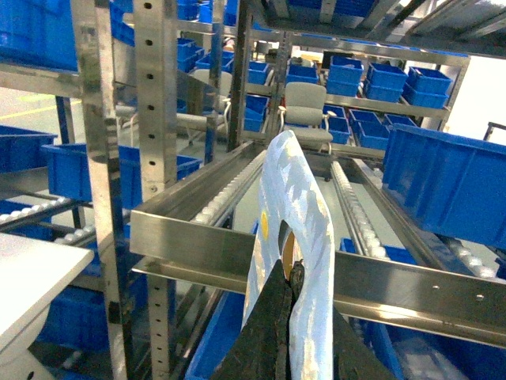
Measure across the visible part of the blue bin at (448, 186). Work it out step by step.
Real size ≈ 17.8 cm
Edge pixels: (439, 233), (459, 136)
Apparent size = √((459 - 439)² + (233 - 136)²) = 99 px
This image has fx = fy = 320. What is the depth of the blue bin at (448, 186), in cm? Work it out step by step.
Depth = focal length · real size / apparent size = 320 · 17.8 / 99 = 57.5 cm
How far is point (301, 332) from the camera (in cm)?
7.4
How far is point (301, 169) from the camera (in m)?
0.096
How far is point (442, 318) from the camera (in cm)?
46.8
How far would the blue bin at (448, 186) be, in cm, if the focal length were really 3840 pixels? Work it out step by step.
Depth = focal length · real size / apparent size = 3840 · 17.8 / 99 = 690.4 cm
